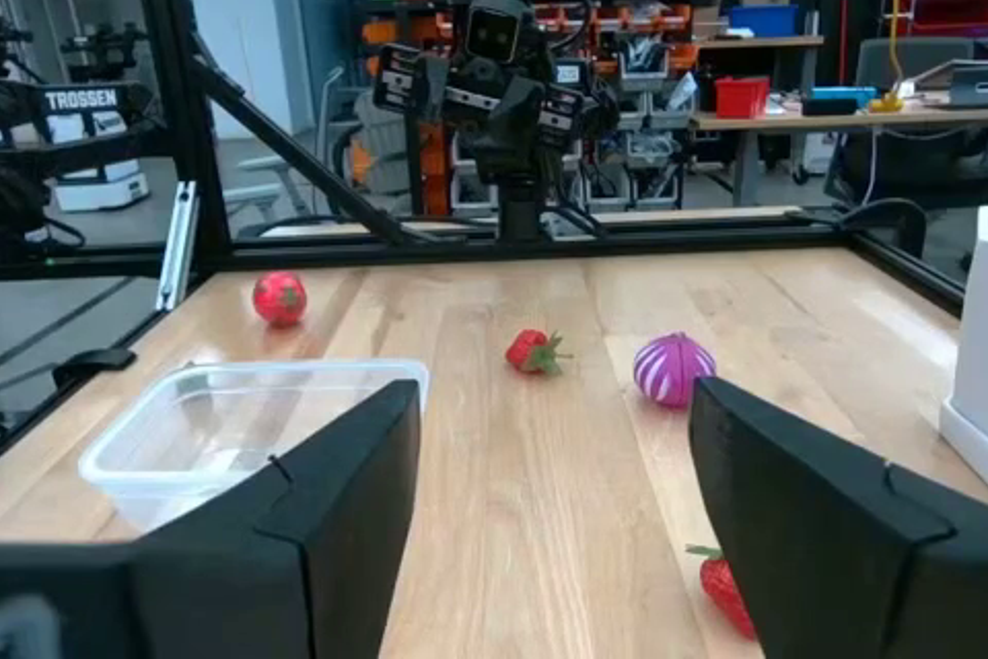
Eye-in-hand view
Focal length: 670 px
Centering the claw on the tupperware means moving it 0.176 m to the left and 0.184 m down.
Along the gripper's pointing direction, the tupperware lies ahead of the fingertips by 0.283 m.
